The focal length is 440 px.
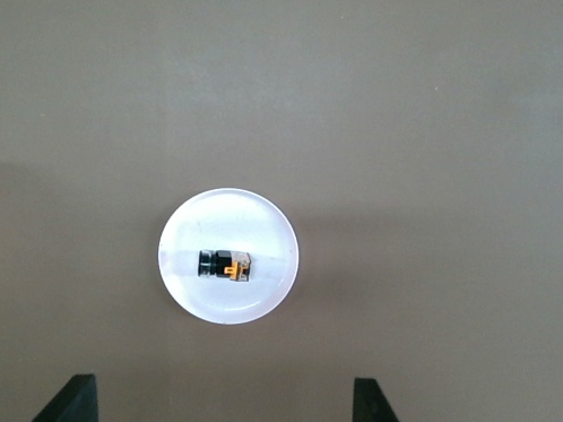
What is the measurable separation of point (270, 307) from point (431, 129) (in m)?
0.30

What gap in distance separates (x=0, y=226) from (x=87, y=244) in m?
0.11

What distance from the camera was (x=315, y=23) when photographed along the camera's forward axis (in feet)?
1.75

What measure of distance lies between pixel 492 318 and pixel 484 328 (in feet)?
0.06

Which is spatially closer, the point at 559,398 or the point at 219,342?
the point at 219,342

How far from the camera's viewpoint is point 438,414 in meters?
0.62

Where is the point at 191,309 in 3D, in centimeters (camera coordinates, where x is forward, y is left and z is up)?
(56.1, 11.8, -12.9)

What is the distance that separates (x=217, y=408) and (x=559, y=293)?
0.49 m

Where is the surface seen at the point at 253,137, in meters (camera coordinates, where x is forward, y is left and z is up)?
(0.547, 0.035, 0.091)

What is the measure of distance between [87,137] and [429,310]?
1.631ft

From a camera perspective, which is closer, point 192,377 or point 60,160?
point 60,160

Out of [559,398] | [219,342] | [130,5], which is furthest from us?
[559,398]

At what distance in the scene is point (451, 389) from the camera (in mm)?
614

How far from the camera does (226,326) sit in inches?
22.68

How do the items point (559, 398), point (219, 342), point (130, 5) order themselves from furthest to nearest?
1. point (559, 398)
2. point (219, 342)
3. point (130, 5)

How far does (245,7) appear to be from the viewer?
0.53 metres

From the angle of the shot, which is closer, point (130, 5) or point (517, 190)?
point (130, 5)

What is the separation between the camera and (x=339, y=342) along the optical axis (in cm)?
59.2

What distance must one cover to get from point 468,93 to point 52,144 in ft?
1.71

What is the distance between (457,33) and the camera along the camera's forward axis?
0.55 metres

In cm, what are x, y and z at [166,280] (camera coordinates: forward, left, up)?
(55.6, 14.9, -8.9)

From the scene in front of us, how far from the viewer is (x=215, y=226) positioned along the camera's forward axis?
0.56m

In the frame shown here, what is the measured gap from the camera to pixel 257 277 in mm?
564
